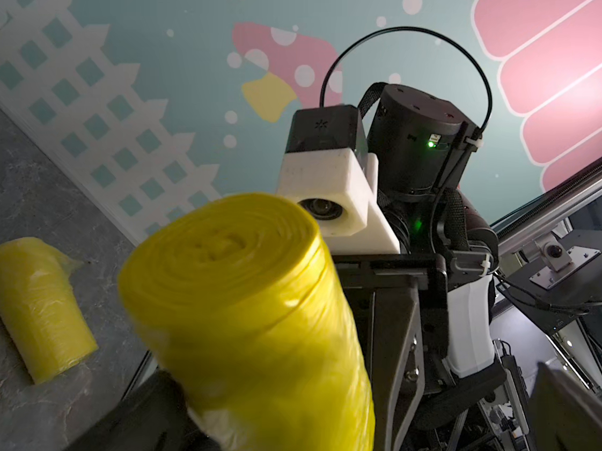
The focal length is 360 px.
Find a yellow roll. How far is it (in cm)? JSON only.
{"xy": [23, 271], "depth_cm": 33.5}
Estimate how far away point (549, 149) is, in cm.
63.2
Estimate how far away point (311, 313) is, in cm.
8.0
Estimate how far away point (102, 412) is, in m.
0.373
